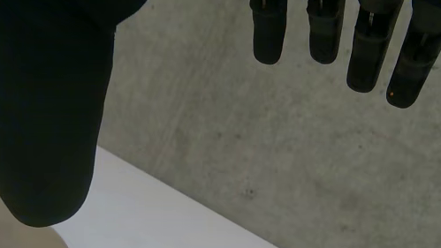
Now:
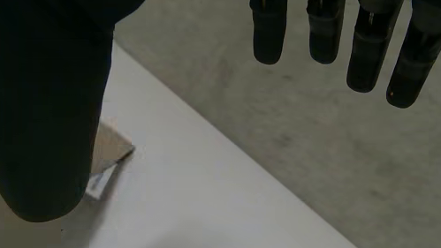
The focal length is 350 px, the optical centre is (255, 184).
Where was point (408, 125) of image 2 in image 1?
[360, 159]
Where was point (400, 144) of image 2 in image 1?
[357, 177]
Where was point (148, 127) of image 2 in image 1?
[114, 212]
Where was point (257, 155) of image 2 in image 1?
[227, 212]
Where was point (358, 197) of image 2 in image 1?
[330, 234]
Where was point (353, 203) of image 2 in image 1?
[326, 240]
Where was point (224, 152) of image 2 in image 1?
[193, 217]
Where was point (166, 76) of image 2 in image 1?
[127, 153]
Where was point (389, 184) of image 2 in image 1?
[356, 216]
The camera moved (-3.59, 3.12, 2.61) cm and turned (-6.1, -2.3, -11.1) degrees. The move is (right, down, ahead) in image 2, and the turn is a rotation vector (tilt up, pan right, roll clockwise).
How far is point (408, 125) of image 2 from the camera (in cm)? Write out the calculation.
Same point in image 1: (360, 159)
Lens distortion: small
Corrected for the turn = (360, 159) rotated by (6.1, 2.3, 11.1) degrees = (383, 143)
Disparity in x = 383 - 408 = -25 px
Pixels from centre = 383 - 255 = 128 px
Depth = (focal length * move right - pixels from centre * move ahead) / disparity = (350 * (-3.59) - 128 * 2.61) / (-25) = (-1256.5 - 334.08) / (-25) = -1590.58 / (-25) = 63.6 cm
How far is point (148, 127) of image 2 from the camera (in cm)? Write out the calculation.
Same point in image 1: (114, 212)
Lens distortion: small
Corrected for the turn = (114, 212) rotated by (6.1, 2.3, 11.1) degrees = (131, 149)
Disparity in y = 149 - 127 = 22 px
Pixels from centre = 149 - 184 = -35 px
Depth = (focal length * move down - pixels from centre * move ahead) / disparity = (350 * 3.12 - (-35) * 2.61) / 22 = (1092 - (-91.35)) / 22 = 1183.35 / 22 = 53.8 cm
